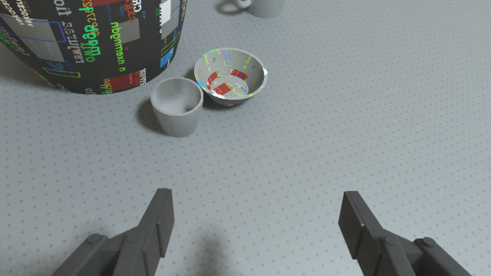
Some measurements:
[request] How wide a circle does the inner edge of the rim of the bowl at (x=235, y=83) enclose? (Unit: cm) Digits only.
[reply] 7.6
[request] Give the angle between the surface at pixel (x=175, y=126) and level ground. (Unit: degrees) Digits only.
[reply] 83
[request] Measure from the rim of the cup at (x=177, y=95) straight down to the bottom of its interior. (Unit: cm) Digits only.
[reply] 4.0
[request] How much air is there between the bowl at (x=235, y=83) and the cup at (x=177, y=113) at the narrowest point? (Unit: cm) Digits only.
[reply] 0.9
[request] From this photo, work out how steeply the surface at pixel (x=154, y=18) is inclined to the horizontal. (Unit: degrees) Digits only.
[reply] 80
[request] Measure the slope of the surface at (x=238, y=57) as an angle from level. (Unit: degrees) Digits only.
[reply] 63
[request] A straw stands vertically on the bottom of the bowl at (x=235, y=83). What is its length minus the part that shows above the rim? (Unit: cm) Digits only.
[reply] 2.7
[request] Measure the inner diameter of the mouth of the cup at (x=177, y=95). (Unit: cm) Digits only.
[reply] 4.7
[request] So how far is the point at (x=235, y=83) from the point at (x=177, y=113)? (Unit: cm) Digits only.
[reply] 8.4
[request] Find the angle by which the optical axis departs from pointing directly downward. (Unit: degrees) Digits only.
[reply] 35
